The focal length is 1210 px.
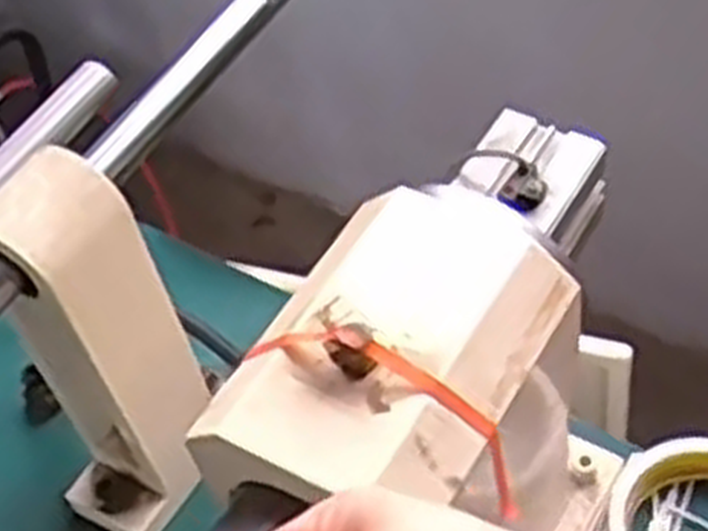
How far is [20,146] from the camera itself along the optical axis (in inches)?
21.66

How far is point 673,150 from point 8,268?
108.9cm

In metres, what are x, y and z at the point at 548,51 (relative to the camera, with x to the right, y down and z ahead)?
(0.234, -0.259, 1.451)

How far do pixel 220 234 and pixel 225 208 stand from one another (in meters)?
0.054

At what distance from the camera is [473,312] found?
18.00 inches

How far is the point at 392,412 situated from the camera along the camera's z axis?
1.413 ft

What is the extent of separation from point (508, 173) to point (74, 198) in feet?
0.589

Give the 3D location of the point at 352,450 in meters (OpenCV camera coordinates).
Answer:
(0.000, 0.064, 0.423)

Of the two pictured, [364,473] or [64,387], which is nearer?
[364,473]

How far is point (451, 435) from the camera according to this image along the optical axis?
43.4 cm

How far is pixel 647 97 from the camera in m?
1.407

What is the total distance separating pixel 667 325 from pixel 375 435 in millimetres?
1277

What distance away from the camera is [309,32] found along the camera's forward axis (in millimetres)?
1595

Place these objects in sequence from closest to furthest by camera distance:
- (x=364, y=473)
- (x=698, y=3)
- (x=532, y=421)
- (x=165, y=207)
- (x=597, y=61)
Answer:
(x=364, y=473) < (x=532, y=421) < (x=698, y=3) < (x=597, y=61) < (x=165, y=207)

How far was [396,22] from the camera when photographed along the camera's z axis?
1.525 meters

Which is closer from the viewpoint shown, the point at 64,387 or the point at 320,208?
the point at 64,387

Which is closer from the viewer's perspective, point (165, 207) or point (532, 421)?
point (532, 421)

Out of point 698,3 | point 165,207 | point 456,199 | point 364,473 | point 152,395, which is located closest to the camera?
point 364,473

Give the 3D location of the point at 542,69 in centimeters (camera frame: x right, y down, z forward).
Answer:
(23.1, -24.1, 148.0)

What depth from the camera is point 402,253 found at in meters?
0.474

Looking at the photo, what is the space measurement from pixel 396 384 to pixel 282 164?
4.566ft

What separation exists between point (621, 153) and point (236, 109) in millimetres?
581

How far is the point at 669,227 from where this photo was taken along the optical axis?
1.533 meters
